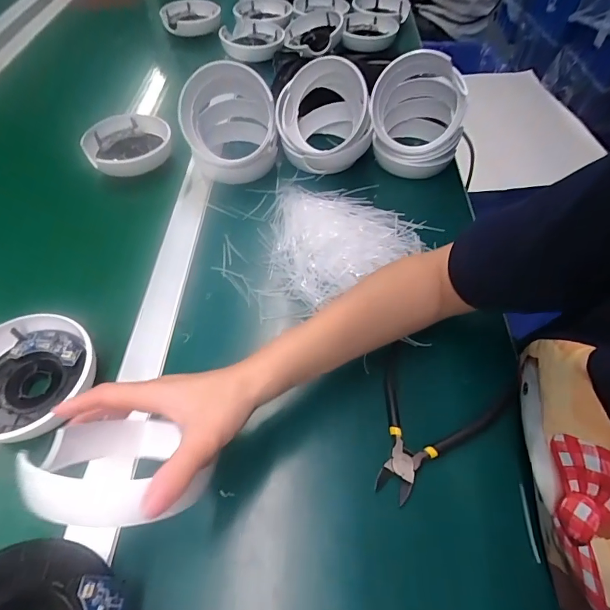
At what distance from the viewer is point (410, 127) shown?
613mm

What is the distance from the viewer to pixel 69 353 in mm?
376

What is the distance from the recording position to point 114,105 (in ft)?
3.37

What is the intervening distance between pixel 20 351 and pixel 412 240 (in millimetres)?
432

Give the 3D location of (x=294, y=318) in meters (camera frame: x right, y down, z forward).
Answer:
(-0.011, 0.014, 0.428)

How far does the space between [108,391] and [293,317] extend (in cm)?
20.4

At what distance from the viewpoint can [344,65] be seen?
0.51 m

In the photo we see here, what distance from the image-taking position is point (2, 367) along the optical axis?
0.37 metres

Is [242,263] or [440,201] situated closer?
[242,263]

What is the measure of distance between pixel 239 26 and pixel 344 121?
392mm

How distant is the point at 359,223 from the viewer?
1.647 ft

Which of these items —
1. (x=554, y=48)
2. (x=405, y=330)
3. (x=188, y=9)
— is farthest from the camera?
(x=554, y=48)

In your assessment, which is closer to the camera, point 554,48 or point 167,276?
point 167,276

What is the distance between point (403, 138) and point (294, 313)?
368 millimetres

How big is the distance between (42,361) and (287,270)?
26.2cm

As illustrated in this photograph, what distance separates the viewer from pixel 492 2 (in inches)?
45.98

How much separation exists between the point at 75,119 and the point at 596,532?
1.16 metres

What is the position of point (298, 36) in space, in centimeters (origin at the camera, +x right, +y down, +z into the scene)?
(-1.2, -52.2, 78.3)

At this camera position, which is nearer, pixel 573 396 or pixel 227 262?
pixel 573 396

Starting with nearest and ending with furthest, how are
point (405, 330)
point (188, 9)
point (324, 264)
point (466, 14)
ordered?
point (405, 330) → point (324, 264) → point (188, 9) → point (466, 14)

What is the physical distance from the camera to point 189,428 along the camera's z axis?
243mm

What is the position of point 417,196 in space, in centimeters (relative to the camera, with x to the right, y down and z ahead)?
(16.6, -15.9, 59.3)

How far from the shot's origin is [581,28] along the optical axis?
4.967 feet
